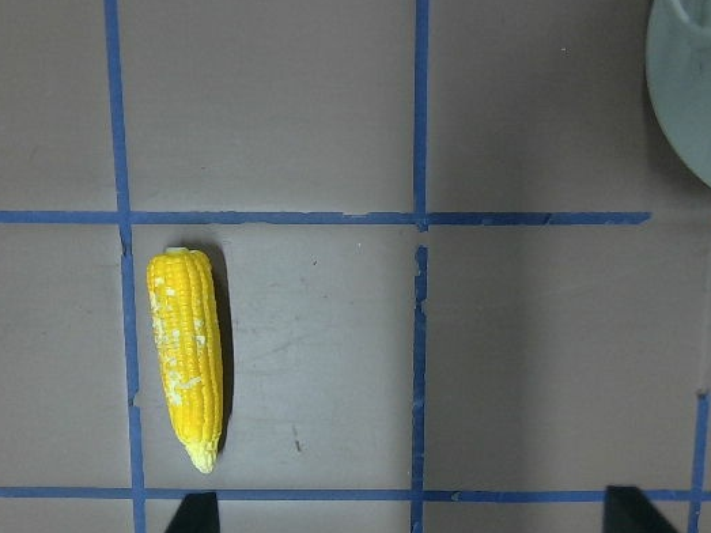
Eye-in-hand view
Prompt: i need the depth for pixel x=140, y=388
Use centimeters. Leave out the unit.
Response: 52.9

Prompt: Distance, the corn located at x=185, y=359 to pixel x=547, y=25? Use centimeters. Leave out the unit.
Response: 37.6

